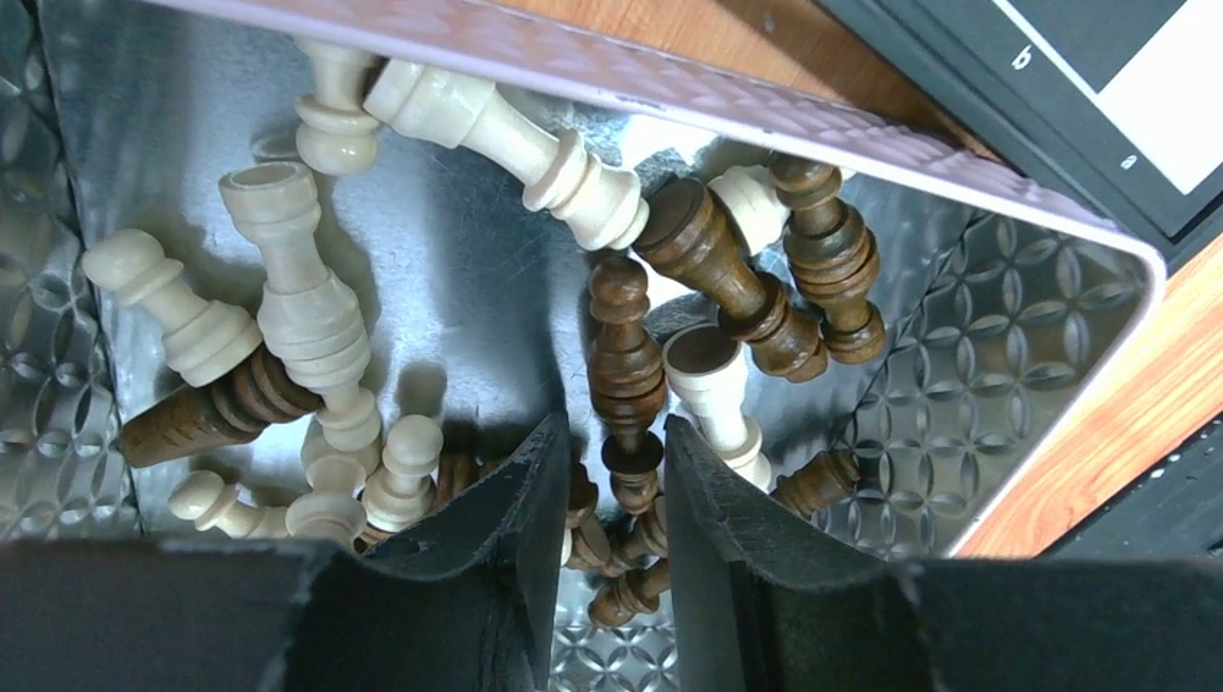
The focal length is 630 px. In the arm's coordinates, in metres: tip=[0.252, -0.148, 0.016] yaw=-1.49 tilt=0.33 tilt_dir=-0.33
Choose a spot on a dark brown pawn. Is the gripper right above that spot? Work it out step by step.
Dark brown pawn: at (209, 417)
Going straight down, the gripper lands at: (617, 425)
Error right in the picture ≈ -0.080 m
Error up in the picture ≈ 0.021 m
Picture right, in the arm's axes = (cos(yaw), sin(yaw)) = (cos(-1.49), sin(-1.49)) = (0.081, -0.997)
Picture up, in the arm's axes = (-sin(yaw), cos(yaw)) = (0.997, 0.081)
Move = error right × picture right + error up × picture up = -0.080 × (0.081, -0.997) + 0.021 × (0.997, 0.081) = (0.014, 0.081) m
New position = tip + move = (0.252, -0.148) + (0.014, 0.081) = (0.266, -0.067) m
Length of the move = √(0.014² + 0.081²) = 0.082 m
Lined up (within 0.02 m)? 0.082 ≥ 0.02, so no
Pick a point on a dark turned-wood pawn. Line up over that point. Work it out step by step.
Dark turned-wood pawn: at (829, 245)
Going straight down, the gripper lands at: (617, 425)
Error right in the picture ≈ 0.035 m
Error up in the picture ≈ 0.052 m
Picture right, in the arm's axes = (cos(yaw), sin(yaw)) = (cos(-1.49), sin(-1.49)) = (0.081, -0.997)
Picture up, in the arm's axes = (-sin(yaw), cos(yaw)) = (0.997, 0.081)
Move = error right × picture right + error up × picture up = 0.035 × (0.081, -0.997) + 0.052 × (0.997, 0.081) = (0.055, -0.031) m
New position = tip + move = (0.252, -0.148) + (0.055, -0.031) = (0.307, -0.179) m
Length of the move = √(0.055² + (-0.031)²) = 0.063 m
Lined up to begin with (within 0.02 m)? 0.063 ≥ 0.02, so no
